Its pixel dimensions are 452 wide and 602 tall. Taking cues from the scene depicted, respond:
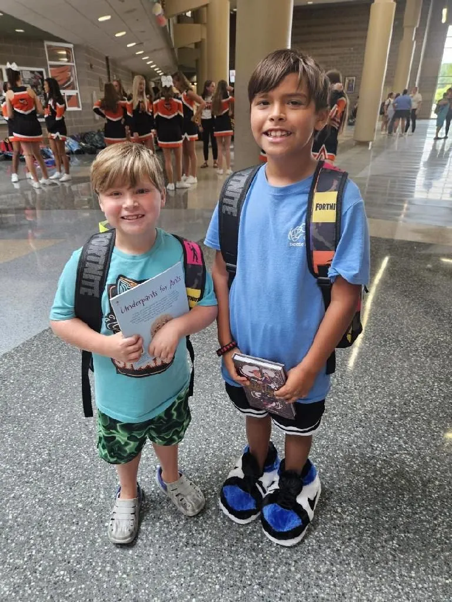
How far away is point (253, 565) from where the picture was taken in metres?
1.38

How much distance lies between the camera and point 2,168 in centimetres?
963

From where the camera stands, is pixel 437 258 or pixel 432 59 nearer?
pixel 437 258

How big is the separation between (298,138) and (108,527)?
1.45 m

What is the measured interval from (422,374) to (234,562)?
61.4 inches

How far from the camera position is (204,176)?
8.55 meters

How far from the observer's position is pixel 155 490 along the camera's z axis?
1.67 metres

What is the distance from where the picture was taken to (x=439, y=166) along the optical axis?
9.89m

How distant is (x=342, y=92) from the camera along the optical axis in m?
4.67

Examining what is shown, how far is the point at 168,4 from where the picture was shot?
14.1m

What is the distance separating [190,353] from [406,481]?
1.07 metres

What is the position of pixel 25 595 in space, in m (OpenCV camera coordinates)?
(-0.63, 0.93, 1.28)

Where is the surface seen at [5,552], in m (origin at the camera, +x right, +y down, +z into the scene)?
(-0.76, 0.87, 1.41)

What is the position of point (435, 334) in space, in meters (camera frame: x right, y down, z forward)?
(1.42, 0.23, 2.76)

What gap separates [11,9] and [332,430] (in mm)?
10602

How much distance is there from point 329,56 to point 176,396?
108 feet

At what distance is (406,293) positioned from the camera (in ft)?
11.0

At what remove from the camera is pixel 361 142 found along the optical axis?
15305 mm

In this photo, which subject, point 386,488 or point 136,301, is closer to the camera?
point 136,301

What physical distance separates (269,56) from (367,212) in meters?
4.99

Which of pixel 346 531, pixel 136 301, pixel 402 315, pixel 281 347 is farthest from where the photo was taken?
pixel 402 315

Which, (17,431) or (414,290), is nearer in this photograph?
(17,431)

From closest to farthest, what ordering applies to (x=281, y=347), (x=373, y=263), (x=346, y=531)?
(x=281, y=347)
(x=346, y=531)
(x=373, y=263)
